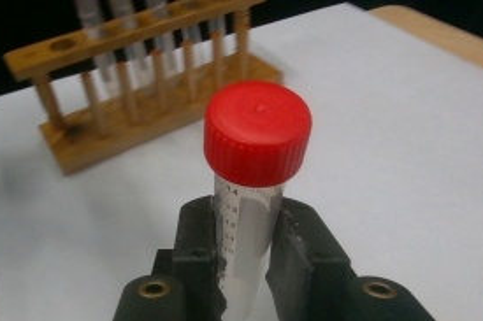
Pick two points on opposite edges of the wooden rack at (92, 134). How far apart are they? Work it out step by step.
Real size ~ 21.0 cm
Edge pixels: (45, 110), (247, 25)
Size in the image = sqrt((247 - 45)**2 + (110 - 25)**2) = 219 px
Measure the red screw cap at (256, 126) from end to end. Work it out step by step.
Real size ~ 1.7 cm
Edge pixels: (249, 184), (263, 83)
Size in the image = sqrt((263 - 249)**2 + (184 - 83)**2) = 102 px
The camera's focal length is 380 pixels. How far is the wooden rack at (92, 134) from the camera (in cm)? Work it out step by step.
Depth = focal length * real size / size in the image = 380 * 21.0 / 219 = 36.4 cm
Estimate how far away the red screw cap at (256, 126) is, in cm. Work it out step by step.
Depth = focal length * real size / size in the image = 380 * 1.7 / 102 = 6.3 cm
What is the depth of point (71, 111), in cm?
39.7
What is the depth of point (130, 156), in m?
0.34
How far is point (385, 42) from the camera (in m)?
0.45
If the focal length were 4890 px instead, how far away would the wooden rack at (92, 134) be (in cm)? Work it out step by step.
Depth = focal length * real size / size in the image = 4890 * 21.0 / 219 = 468.9 cm
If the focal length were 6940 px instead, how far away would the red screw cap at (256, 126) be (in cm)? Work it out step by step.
Depth = focal length * real size / size in the image = 6940 * 1.7 / 102 = 115.7 cm
